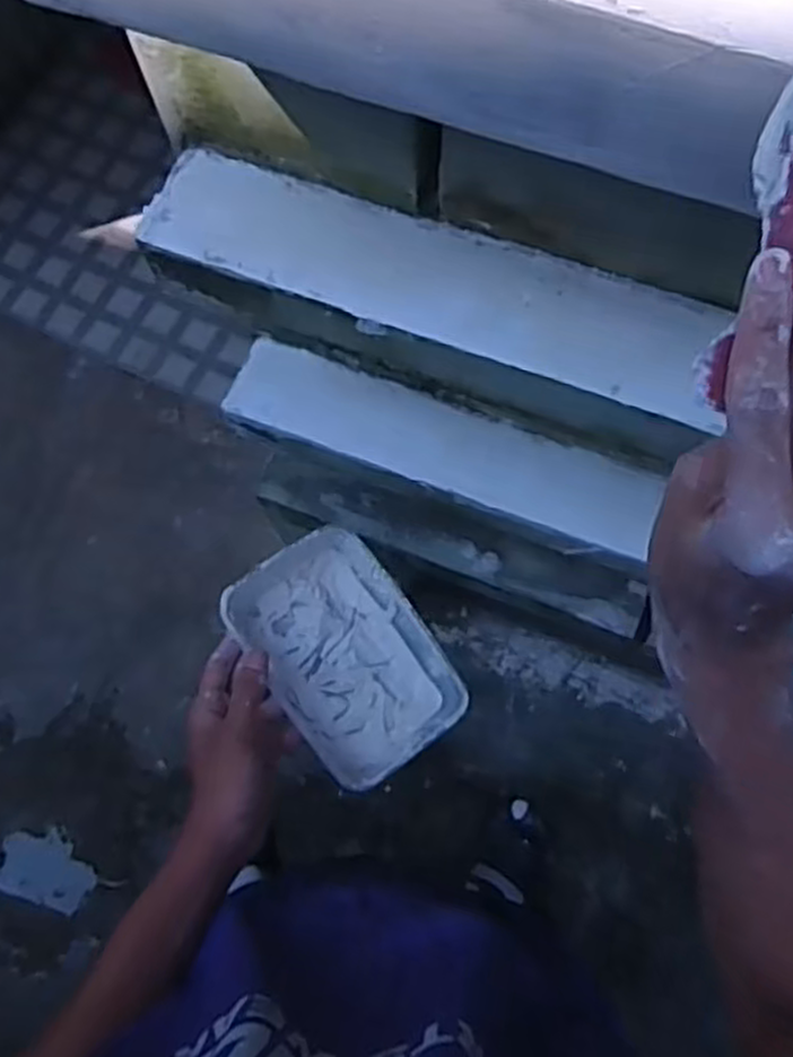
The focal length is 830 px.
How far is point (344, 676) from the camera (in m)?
0.580
